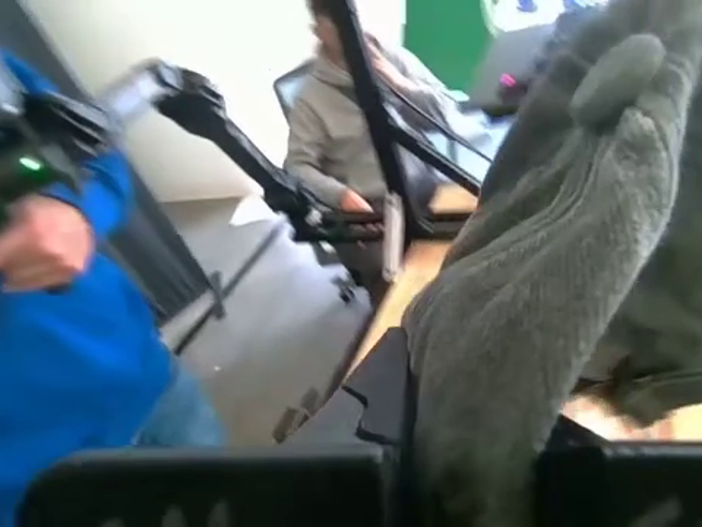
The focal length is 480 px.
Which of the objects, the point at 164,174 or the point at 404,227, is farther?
the point at 164,174

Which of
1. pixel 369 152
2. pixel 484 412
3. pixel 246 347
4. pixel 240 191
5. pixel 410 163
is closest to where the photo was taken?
pixel 484 412

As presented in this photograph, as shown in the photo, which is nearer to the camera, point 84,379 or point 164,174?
point 84,379

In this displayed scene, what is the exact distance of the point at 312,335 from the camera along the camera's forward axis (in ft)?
6.97

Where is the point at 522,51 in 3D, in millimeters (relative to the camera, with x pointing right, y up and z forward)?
(498, 612, 1345)

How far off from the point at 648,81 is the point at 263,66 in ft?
9.60

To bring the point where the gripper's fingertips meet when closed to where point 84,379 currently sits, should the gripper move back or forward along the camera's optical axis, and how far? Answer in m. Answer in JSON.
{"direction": "forward", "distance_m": 0.492}

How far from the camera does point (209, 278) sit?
2836 millimetres

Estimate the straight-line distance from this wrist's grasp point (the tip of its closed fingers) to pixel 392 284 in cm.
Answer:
72.7

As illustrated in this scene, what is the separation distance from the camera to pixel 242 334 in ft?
7.63

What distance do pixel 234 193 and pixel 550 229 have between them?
370.1 cm

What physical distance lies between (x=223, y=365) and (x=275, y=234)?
3.521 feet

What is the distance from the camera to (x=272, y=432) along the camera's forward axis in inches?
69.24

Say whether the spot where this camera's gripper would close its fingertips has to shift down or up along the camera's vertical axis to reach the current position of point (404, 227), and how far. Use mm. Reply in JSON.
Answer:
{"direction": "up", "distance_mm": 85}

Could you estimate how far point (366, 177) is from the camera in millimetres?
1610

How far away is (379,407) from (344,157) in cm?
164.0

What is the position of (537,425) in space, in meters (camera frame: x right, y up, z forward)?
(0.024, -0.021, 0.060)

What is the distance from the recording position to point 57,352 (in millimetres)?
575

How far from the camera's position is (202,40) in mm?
2663

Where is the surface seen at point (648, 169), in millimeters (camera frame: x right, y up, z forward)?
(47, 15, 73)

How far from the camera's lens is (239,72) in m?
2.76

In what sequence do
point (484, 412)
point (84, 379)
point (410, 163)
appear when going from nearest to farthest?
point (484, 412) → point (84, 379) → point (410, 163)

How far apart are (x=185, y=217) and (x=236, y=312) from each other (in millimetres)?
1536

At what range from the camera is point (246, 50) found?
2.68m

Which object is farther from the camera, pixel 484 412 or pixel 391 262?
pixel 391 262

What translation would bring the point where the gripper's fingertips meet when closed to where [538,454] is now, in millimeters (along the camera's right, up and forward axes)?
(7, -4, -53)

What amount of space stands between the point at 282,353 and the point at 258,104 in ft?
5.15
